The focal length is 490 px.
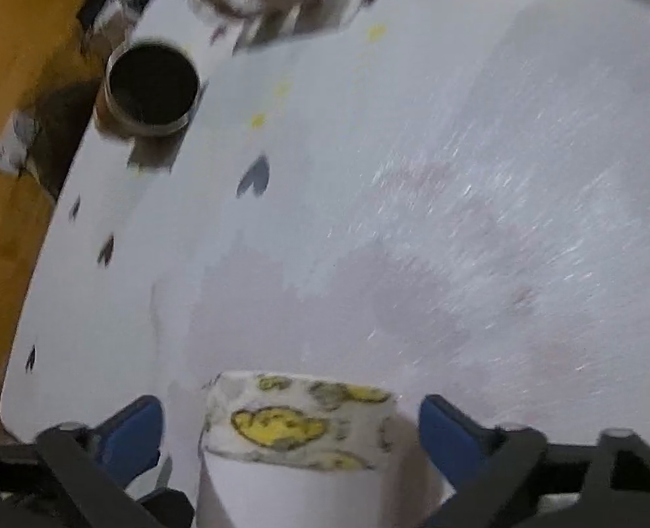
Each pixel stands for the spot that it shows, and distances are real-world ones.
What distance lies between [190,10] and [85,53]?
2.780 ft

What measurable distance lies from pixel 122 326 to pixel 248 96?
18.7 centimetres

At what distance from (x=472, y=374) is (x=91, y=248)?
1.258 ft

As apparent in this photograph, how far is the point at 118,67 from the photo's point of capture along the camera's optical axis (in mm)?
345

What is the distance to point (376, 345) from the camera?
0.189 metres

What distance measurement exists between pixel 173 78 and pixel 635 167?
351 mm

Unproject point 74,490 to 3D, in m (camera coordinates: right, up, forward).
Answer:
(-0.039, -0.035, 0.064)

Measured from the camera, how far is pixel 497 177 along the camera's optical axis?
0.595 ft

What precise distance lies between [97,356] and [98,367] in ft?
0.034

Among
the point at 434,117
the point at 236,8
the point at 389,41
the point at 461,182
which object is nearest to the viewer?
the point at 461,182

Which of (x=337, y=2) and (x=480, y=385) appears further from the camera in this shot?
(x=337, y=2)

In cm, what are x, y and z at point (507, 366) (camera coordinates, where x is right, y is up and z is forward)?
(6.1, -3.3, 15.2)

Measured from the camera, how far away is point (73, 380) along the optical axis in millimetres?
356

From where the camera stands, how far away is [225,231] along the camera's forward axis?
11.28 inches

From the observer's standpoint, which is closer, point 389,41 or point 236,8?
point 389,41

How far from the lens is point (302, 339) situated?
215 millimetres

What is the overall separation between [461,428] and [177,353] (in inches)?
8.00

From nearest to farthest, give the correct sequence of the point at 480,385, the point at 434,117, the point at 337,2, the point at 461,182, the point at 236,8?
the point at 480,385
the point at 461,182
the point at 434,117
the point at 337,2
the point at 236,8

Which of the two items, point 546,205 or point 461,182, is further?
point 461,182

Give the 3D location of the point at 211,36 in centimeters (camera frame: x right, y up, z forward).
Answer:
(-10.7, 22.2, 43.2)

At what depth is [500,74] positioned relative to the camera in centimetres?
19.7

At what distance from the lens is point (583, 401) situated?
131 mm

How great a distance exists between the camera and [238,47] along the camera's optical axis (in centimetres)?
38.1
